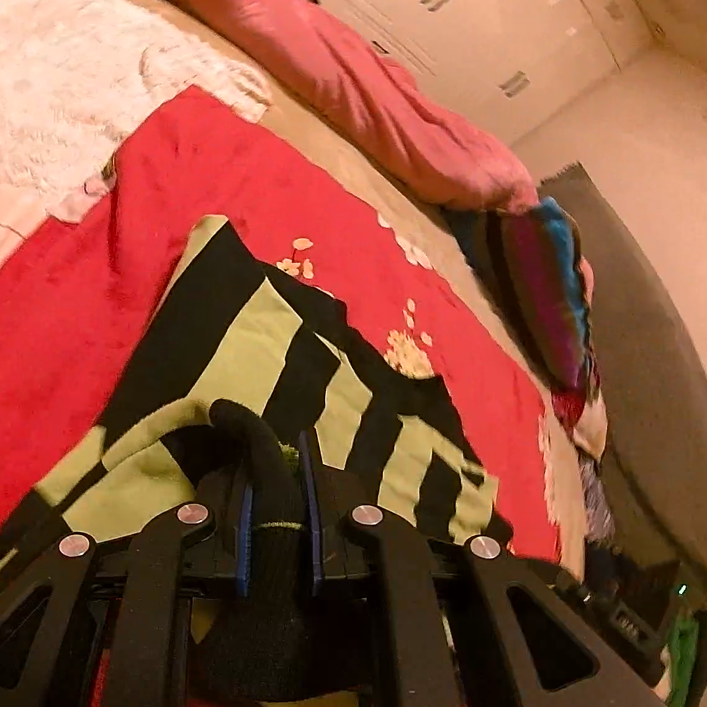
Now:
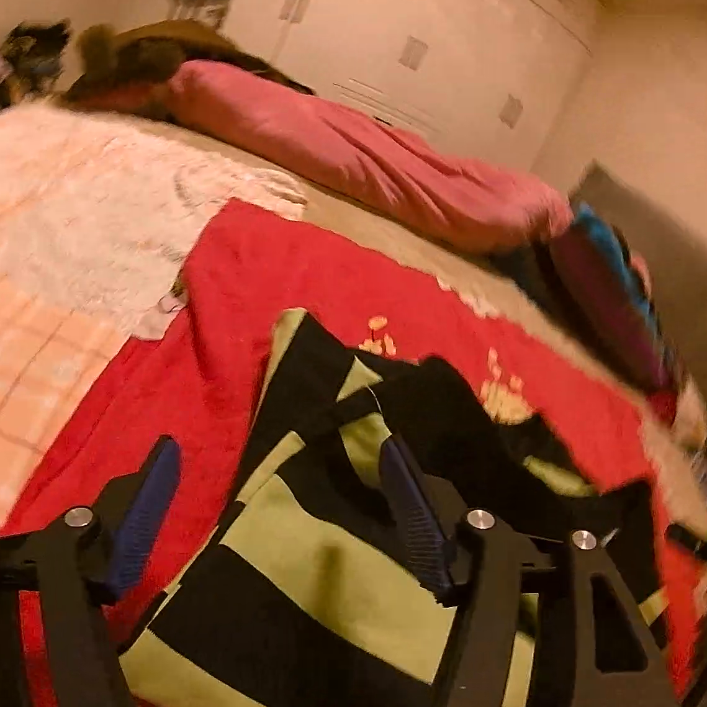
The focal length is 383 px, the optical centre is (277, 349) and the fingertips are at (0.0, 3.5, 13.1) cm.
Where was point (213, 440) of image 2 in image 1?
[108, 336]
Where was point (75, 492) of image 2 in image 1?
out of view
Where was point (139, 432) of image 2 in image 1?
[40, 318]
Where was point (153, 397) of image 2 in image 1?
[59, 283]
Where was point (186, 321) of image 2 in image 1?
[108, 207]
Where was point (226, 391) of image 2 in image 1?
[131, 287]
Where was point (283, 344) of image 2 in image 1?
[196, 249]
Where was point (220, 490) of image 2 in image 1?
[105, 387]
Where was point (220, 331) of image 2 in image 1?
[139, 223]
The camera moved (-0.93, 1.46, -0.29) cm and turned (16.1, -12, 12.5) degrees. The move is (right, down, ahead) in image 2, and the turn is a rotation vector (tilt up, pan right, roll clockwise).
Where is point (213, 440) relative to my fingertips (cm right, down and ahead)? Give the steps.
Same point in image 1: (108, 336)
Lens distortion: small
Without the rotation = (108, 336) rotated by (-16.1, 12, -12.5) degrees = (205, 470)
Disparity in y = 470 − 440 = 30 px
Pixels from centre = 470 − 349 = 121 px
Depth = (focal length × move down − pixels from centre × move ahead) ÷ disparity = (383 × 1.46 − 121 × (-0.29)) ÷ 30 = (559.18 − (-35.09)) ÷ 30 = 594.27 ÷ 30 = 19.8 cm
Right of the camera = (x − centre x) × depth ÷ focal length = (213 − 277) × 19.8 ÷ 383 = -3.3 cm
Down from the camera = (y − centre y) × depth ÷ focal length = (440 − 349) × 19.8 ÷ 383 = 4.7 cm
From the fingertips = (right, down, depth) − fingertips = (-3.3, 4.7, 19.8) − (0.0, 3.5, 13.1) = (-3.3, 1.2, 6.7) cm
Between the fingers? no
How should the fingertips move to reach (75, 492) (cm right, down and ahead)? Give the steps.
Same point in image 1: out of view, so can't triangulate
Depth ≈ 15.5 cm
Right of the camera ≈ -9.7 cm
Down from the camera ≈ 6.8 cm
From the fingertips = (right, down, depth) − fingertips = (-9.7, 6.8, 15.5) − (0.0, 3.5, 13.1) = (-9.7, 3.3, 2.4) cm
Between the fingers? no
